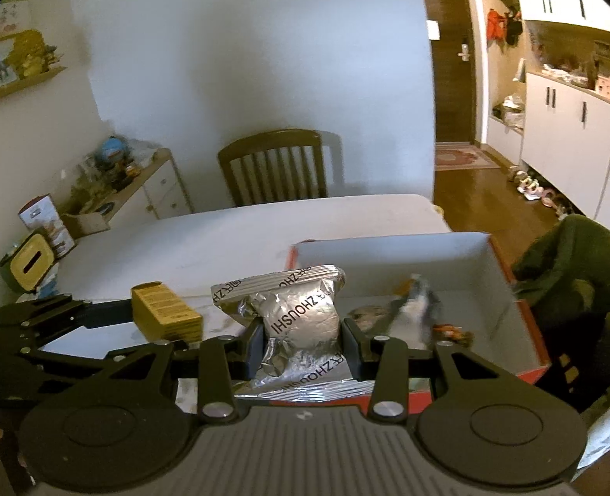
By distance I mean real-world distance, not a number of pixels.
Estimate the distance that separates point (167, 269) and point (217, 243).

5.0in

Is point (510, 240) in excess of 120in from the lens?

no

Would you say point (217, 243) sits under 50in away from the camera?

yes

